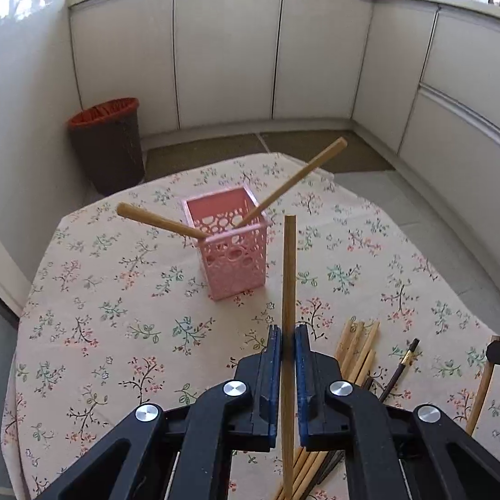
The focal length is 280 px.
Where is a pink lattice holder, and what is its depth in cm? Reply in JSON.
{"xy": [233, 256], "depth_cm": 28.4}
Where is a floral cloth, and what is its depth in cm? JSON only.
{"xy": [121, 326], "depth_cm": 28.9}
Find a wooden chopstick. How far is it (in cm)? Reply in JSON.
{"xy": [189, 231], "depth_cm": 22.6}
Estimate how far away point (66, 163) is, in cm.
67.2
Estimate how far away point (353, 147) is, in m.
1.207
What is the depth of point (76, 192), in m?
0.755
